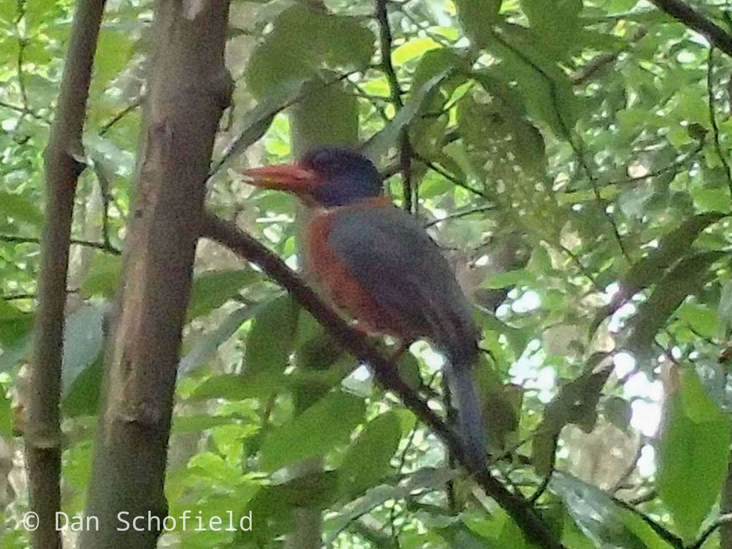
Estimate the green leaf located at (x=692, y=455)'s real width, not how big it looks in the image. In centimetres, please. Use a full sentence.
The real-world width of the green leaf located at (x=692, y=455) is close to 4.9 cm.
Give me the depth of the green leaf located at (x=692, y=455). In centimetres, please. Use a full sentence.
The camera sees the green leaf located at (x=692, y=455) at a depth of 128.2 cm.
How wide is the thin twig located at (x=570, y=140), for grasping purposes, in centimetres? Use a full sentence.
A grasp on the thin twig located at (x=570, y=140) requires a jaw opening of about 0.4 cm.
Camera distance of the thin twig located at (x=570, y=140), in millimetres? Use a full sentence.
From the viewpoint of this photo, the thin twig located at (x=570, y=140) is 1432 mm away.
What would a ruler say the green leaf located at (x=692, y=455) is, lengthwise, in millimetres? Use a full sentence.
The longest side of the green leaf located at (x=692, y=455) is approximately 121 mm.
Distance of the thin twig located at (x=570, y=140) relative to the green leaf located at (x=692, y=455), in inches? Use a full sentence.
As the crow flies, the green leaf located at (x=692, y=455) to the thin twig located at (x=570, y=140) is 11.3 in.
